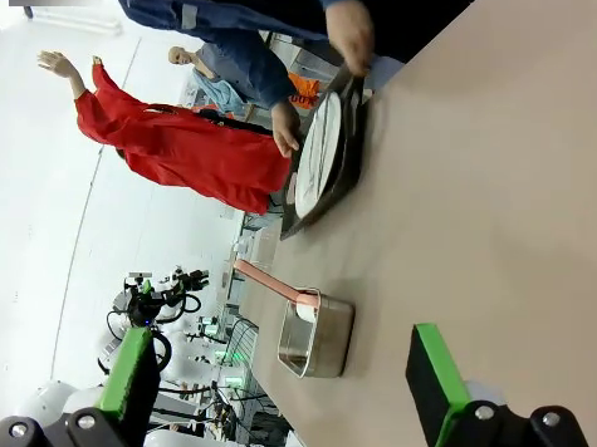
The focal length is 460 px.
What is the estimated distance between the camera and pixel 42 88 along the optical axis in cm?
411.2

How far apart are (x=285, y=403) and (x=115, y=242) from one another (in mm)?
4027

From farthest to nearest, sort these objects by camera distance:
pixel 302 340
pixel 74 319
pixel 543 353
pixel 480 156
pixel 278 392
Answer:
pixel 74 319
pixel 278 392
pixel 302 340
pixel 480 156
pixel 543 353

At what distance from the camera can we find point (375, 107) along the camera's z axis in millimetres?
736

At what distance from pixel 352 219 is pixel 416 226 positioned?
225 mm

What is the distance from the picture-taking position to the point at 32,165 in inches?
160.58

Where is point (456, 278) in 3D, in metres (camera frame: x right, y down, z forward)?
(0.145, 0.050, 0.399)

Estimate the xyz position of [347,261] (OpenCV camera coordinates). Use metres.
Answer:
(0.075, 0.059, 0.692)

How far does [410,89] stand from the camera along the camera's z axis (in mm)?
606

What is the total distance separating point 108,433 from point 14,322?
490.8 centimetres

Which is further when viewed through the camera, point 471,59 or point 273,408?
point 273,408

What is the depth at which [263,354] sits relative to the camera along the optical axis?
3.598 ft

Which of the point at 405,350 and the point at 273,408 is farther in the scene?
the point at 273,408

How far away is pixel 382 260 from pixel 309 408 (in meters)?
0.286

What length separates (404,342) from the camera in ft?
1.514

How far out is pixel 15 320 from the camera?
3965 millimetres

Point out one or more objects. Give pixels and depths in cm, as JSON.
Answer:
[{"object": "tray", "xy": [347, 157], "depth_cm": 76.6}]

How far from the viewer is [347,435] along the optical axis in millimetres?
530
